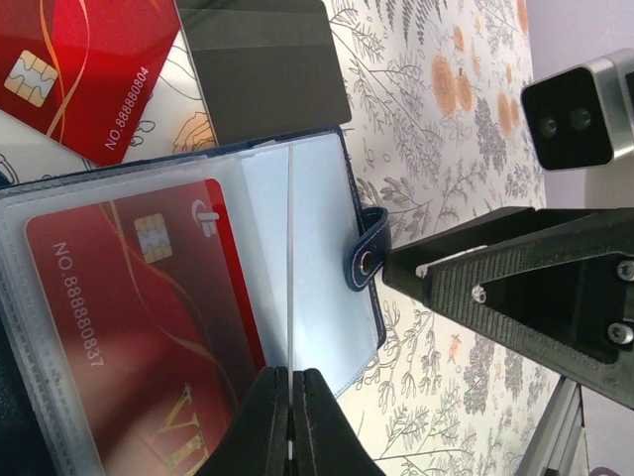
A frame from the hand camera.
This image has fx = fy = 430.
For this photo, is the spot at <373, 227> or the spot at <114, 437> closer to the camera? The spot at <114, 437>
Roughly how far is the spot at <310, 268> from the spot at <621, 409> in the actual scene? Roughly 639 millimeters
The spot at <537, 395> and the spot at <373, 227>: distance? Roughly 368 millimeters
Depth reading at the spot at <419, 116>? Roughly 263 millimeters
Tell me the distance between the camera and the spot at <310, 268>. Roughly 154 millimeters
